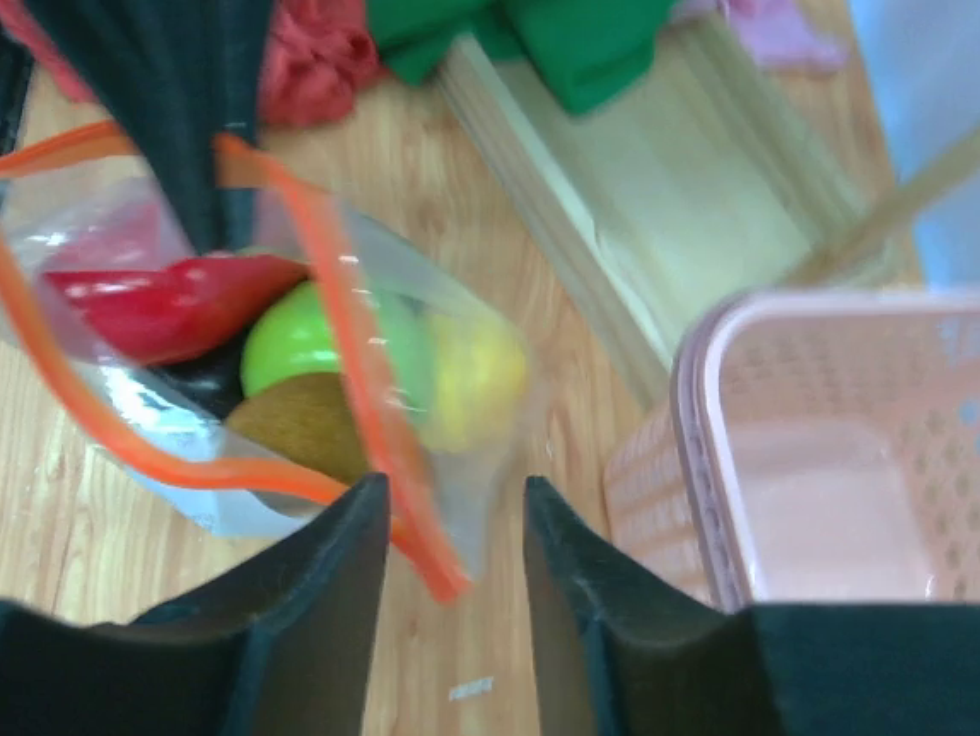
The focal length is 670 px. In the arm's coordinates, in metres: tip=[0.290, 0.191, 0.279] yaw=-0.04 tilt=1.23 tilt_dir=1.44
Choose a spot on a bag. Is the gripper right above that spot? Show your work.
Bag: pixel (87, 277)
Going straight down, the gripper lands at: (361, 588)
Offset right in the image ≈ -0.115 m
Offset up in the image ≈ 0.088 m
Image right, in the arm's axes = (cos(yaw), sin(yaw)) = (cos(-0.04), sin(-0.04)) = (0.999, -0.040)
Image up, in the arm's axes = (-sin(yaw), cos(yaw)) = (0.040, 0.999)
Move = offset right * image right + offset up * image up = -0.115 * (0.999, -0.040) + 0.088 * (0.040, 0.999) = (-0.111, 0.093) m
Target = tip + move = (0.290, 0.191) + (-0.111, 0.093) = (0.179, 0.284) m
Distance to move = sqrt((-0.111)^2 + 0.093^2) = 0.145 m
Lined up (within 0.02 m)? 0.145 >= 0.02, so no
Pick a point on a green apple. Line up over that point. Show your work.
Green apple: pixel (289, 342)
Going straight down, the gripper lands at: (361, 588)
Offset right in the image ≈ -0.045 m
Offset up in the image ≈ 0.079 m
Image right, in the arm's axes = (cos(yaw), sin(yaw)) = (cos(-0.04), sin(-0.04)) = (0.999, -0.040)
Image up, in the arm's axes = (-sin(yaw), cos(yaw)) = (0.040, 0.999)
Move = offset right * image right + offset up * image up = -0.045 * (0.999, -0.040) + 0.079 * (0.040, 0.999) = (-0.042, 0.081) m
Target = tip + move = (0.290, 0.191) + (-0.042, 0.081) = (0.248, 0.272) m
Distance to move = sqrt((-0.042)^2 + 0.081^2) = 0.091 m
Lined up before the move (within 0.02 m)? 0.091 >= 0.02, so no
